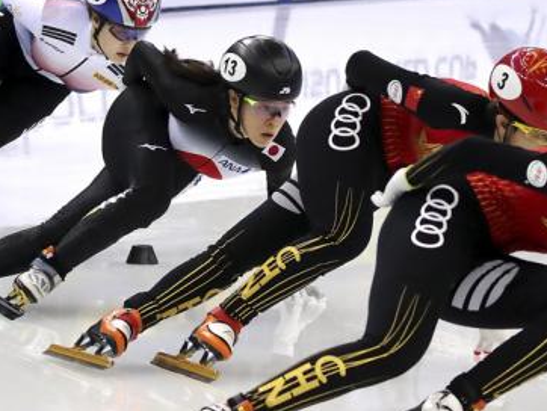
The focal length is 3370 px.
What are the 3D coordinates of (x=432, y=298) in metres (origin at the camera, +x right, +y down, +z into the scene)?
(0.36, 0.21, 7.61)

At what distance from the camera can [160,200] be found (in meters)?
10.3

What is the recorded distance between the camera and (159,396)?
8.83 meters

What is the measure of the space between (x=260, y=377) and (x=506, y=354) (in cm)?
180

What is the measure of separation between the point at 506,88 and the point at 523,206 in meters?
0.76

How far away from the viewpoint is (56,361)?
9.37 metres

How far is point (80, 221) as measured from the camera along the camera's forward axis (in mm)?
10265

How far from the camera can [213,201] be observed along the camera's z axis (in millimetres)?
13789

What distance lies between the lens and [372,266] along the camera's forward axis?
1177 centimetres

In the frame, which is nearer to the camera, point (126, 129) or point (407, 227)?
point (407, 227)

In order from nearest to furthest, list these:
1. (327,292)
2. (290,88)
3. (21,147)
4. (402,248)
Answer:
(402,248)
(290,88)
(327,292)
(21,147)

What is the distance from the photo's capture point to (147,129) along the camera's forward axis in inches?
404

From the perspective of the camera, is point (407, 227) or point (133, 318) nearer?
point (407, 227)

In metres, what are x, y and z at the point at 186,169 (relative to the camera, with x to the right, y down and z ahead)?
(-0.27, -0.11, 10.52)

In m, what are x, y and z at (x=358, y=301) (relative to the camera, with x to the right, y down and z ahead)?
(0.28, 0.31, 10.98)

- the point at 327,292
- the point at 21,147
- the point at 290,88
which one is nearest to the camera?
the point at 290,88

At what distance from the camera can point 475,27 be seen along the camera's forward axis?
81.0 ft

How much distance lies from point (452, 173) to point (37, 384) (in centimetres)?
189

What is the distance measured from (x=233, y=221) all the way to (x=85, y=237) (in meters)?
3.01

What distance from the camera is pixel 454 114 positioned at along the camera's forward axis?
346 inches

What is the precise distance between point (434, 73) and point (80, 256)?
33.4ft

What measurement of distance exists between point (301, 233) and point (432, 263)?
2113mm

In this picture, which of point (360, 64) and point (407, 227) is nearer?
point (407, 227)
